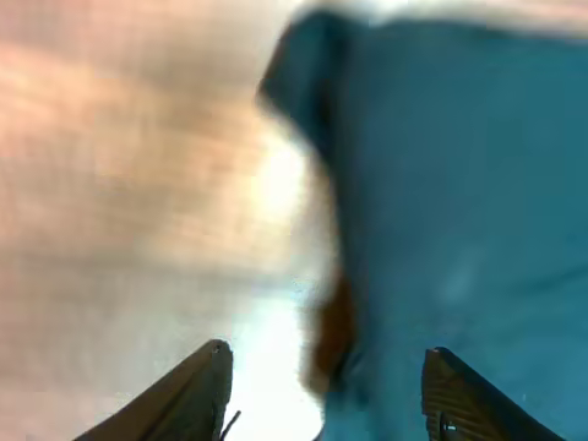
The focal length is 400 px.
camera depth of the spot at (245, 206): 16.9 cm
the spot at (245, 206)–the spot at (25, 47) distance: 9.6 cm
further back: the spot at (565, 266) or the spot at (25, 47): the spot at (565, 266)
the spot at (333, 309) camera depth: 18.4 cm
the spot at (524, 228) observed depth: 17.9 cm
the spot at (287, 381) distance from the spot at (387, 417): 5.5 cm
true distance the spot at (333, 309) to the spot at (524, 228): 9.8 cm
